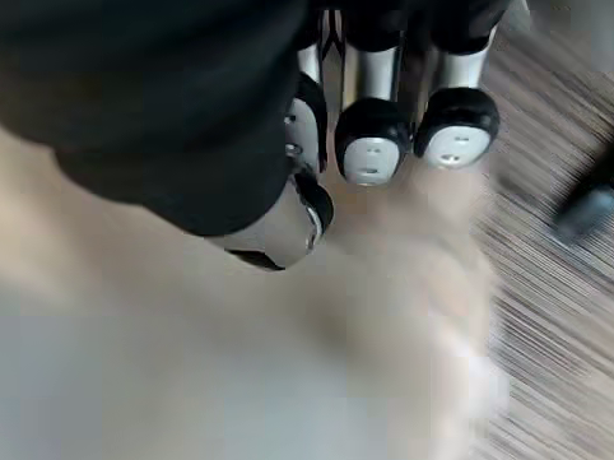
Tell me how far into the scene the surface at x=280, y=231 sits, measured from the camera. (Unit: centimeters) 8.9 cm
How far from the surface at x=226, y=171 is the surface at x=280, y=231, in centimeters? 2.5 cm
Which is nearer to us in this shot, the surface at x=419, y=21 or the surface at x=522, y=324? the surface at x=419, y=21
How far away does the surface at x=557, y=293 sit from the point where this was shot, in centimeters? 57.4 cm
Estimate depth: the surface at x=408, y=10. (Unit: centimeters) 7.2 cm
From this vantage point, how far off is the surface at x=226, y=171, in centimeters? 6.8 cm
